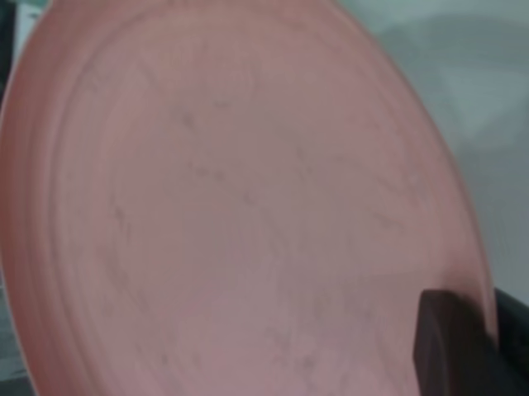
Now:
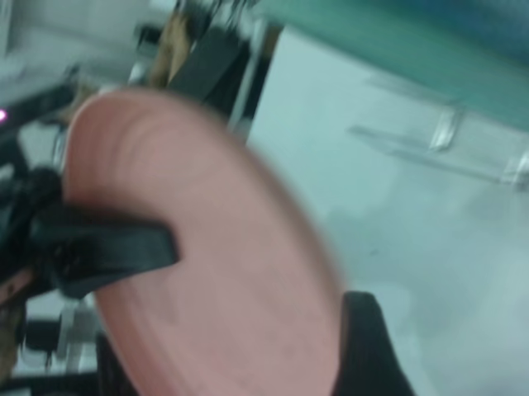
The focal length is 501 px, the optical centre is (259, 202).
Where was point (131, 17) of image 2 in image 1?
out of view
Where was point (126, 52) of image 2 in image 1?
out of view
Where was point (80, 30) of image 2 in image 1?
out of view
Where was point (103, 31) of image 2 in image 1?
out of view
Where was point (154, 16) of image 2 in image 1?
out of view
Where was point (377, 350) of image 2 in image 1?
on the gripper
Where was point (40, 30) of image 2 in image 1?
out of view
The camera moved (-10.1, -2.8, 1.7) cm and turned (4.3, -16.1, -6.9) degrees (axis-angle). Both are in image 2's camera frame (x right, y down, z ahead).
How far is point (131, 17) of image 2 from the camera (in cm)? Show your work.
Match in image 1: out of view, so can't triangulate
Depth ≈ 193.4 cm
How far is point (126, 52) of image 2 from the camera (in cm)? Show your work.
Match in image 1: out of view, so can't triangulate
Depth ≈ 197.0 cm
